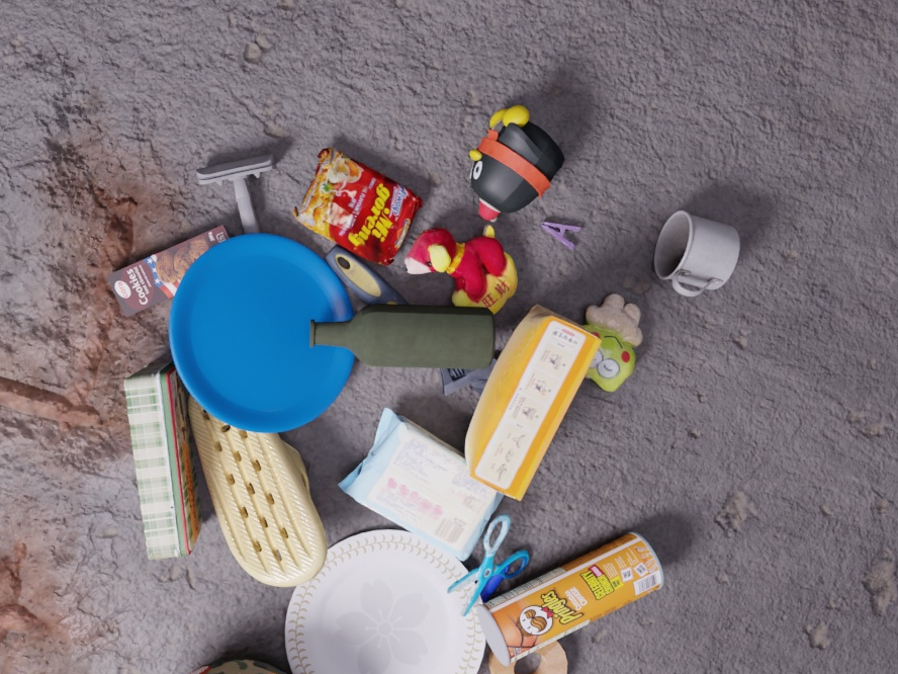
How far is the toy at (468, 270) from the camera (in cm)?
108.5
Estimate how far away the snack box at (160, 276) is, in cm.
105.4
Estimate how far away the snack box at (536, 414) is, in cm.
104.3
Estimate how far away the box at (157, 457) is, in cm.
103.2
